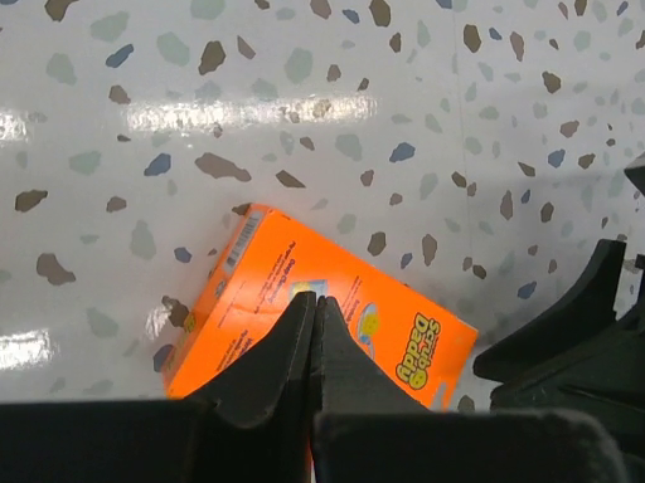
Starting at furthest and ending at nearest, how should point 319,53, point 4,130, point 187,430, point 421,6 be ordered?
point 421,6 > point 319,53 > point 4,130 > point 187,430

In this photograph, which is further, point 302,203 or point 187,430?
point 302,203

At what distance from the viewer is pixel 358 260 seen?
25.9cm

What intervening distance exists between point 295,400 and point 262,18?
0.248 meters

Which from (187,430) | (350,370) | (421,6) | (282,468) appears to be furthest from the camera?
(421,6)

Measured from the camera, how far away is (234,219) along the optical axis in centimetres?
27.7

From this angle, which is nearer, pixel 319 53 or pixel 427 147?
pixel 319 53

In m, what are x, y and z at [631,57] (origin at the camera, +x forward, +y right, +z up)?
(0.383, 0.253, 0.151)

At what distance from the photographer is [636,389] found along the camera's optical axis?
0.230 m

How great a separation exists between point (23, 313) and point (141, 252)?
0.061 meters

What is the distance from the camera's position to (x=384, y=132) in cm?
30.7

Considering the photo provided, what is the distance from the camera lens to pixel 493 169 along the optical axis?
1.116 feet

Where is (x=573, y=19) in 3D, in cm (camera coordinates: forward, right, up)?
(35.6, 19.1, 16.9)

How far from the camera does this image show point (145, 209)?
0.260 metres

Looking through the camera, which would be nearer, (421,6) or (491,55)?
(421,6)

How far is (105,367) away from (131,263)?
0.182ft

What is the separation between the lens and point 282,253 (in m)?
0.243

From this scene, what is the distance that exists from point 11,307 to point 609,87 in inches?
16.93

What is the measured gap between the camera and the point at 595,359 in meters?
0.233

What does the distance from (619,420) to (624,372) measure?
23 millimetres

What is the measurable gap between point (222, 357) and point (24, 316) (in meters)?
0.100

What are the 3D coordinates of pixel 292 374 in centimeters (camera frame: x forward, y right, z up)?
(8.7, -0.5, -2.3)

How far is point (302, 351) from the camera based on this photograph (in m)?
0.100
